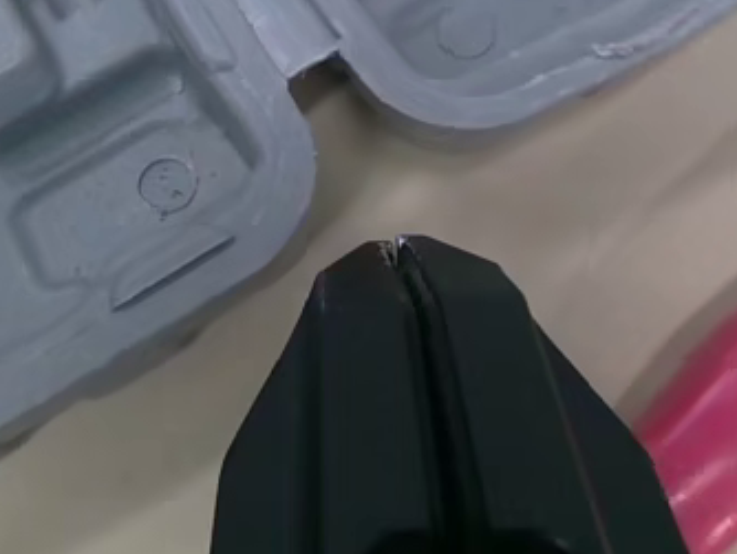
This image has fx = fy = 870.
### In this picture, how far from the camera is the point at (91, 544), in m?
~0.118m

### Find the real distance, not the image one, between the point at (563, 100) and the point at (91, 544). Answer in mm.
~86mm

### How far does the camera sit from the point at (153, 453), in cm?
~12.1cm

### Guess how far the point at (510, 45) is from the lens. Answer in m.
~0.125m

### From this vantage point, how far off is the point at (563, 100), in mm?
~114mm

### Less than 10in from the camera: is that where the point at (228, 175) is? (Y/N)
Y

